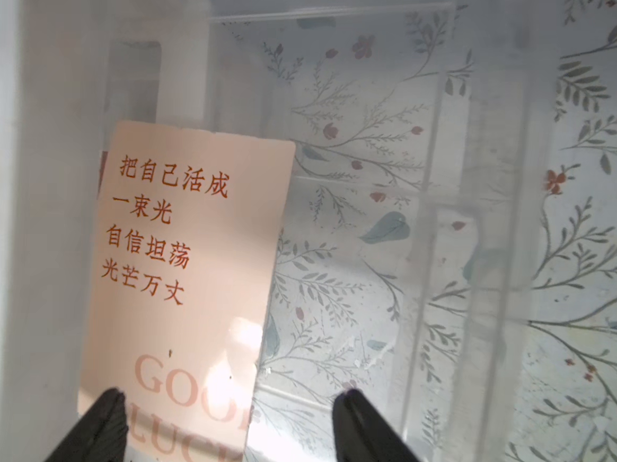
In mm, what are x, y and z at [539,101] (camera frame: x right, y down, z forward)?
(137, -75, 249)

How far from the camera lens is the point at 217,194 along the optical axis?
0.14 m

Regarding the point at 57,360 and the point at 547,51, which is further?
the point at 547,51

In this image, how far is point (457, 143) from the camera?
260mm

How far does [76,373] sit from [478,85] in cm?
27.0

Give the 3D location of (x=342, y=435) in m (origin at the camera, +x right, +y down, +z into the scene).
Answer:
(0.007, 0.049, 0.099)

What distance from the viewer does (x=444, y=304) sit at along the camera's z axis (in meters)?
0.27

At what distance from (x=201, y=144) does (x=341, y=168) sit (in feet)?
0.48

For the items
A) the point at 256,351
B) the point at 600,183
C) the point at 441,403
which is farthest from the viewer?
the point at 441,403

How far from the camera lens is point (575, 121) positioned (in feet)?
0.81

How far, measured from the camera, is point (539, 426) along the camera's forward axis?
0.26 metres

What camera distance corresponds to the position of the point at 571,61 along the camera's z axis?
0.24 metres

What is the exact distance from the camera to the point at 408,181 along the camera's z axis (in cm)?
26.8

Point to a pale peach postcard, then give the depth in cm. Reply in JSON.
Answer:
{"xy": [183, 280], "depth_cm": 14.8}

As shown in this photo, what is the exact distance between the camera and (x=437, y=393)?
271mm

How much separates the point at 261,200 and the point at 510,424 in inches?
8.82

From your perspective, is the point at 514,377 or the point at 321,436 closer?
the point at 514,377

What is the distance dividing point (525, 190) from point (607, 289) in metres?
0.07
